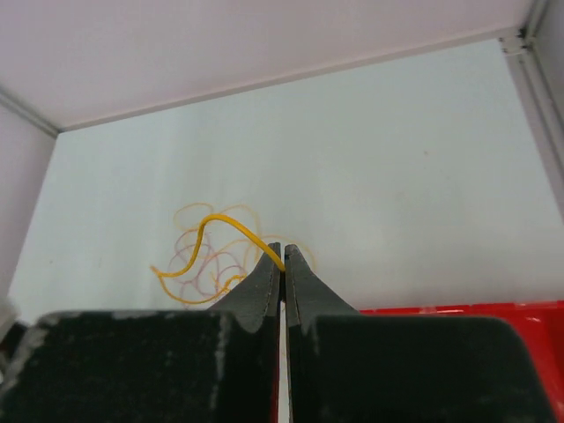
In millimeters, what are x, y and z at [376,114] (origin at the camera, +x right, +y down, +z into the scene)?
(179, -197, 679)

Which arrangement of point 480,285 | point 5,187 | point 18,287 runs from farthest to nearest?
point 5,187
point 18,287
point 480,285

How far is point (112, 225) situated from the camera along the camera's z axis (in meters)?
0.76

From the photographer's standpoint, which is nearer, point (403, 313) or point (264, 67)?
point (403, 313)

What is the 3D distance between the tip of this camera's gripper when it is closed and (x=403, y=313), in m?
0.37

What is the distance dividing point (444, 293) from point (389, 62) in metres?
0.48

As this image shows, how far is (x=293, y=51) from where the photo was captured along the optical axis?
0.72 m

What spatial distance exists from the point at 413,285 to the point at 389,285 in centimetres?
3.7

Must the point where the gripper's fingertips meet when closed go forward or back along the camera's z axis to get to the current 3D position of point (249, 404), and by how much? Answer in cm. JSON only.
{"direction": "back", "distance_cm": 9.2}

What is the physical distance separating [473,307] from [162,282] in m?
0.54

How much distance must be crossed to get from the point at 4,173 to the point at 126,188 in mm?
331

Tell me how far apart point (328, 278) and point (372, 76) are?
43.3cm

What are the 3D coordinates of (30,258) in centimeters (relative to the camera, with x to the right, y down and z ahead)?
(-59.6, 10.4, 79.4)

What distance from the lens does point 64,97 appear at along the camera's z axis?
2.786ft

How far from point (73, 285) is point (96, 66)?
1.592ft

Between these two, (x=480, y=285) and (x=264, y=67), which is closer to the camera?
(x=480, y=285)

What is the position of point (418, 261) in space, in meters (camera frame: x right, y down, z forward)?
(0.213, 0.076, 0.553)

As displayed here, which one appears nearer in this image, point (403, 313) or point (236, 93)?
point (403, 313)

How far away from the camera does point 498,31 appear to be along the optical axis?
0.67 meters

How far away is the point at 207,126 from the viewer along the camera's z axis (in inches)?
31.31

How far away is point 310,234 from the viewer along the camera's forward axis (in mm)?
622

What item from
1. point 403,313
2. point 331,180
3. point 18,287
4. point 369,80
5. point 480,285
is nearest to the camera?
point 403,313

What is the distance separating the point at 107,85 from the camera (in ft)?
2.67

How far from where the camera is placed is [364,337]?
33 mm

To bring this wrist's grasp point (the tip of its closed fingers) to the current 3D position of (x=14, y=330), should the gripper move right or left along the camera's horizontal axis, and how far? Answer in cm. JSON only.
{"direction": "left", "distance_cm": 28.9}

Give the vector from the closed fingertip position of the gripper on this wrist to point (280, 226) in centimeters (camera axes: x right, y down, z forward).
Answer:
(-0.9, 0.7, 49.5)

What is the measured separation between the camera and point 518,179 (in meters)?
0.56
